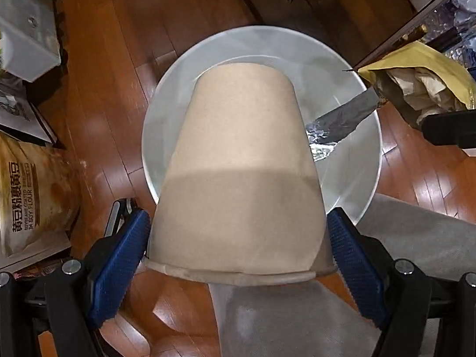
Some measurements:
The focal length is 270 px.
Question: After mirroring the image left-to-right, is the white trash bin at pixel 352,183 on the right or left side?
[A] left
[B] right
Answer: A

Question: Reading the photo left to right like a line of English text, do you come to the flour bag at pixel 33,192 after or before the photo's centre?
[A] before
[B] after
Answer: A

